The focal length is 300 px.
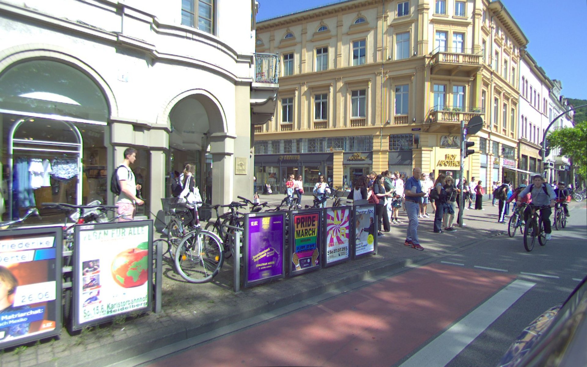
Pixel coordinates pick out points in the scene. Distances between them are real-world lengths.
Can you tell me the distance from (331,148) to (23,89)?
874 inches

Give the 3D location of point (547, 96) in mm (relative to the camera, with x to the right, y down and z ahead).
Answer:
(34693, -10852, 40904)

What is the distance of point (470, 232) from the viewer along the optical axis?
9152 mm

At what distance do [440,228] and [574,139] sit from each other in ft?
98.0

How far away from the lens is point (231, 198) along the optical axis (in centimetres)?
985

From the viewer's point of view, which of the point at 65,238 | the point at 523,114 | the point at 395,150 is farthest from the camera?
the point at 523,114

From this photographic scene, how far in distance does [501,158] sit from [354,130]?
14.2 m

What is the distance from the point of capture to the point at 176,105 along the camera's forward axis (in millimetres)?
8646

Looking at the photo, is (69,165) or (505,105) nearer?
(69,165)

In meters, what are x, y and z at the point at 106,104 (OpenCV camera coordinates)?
(-4.39, -1.74, 7.27)

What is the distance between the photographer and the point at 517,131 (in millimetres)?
31527

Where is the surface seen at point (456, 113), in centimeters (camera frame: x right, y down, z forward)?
(1236, -474, 2243)

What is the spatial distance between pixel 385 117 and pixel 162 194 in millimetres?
20506

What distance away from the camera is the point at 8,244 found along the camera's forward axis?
6062 millimetres

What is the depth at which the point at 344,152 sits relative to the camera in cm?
2593

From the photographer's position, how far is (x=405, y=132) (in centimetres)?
2418

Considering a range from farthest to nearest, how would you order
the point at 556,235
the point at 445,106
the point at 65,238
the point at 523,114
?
the point at 523,114 > the point at 445,106 > the point at 556,235 > the point at 65,238

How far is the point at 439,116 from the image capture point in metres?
22.2

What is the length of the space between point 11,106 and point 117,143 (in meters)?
2.50

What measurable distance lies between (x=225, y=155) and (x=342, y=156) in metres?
17.8

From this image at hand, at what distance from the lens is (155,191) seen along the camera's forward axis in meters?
8.06

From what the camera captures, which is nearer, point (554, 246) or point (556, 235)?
point (554, 246)

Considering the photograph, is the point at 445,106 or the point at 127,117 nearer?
the point at 127,117
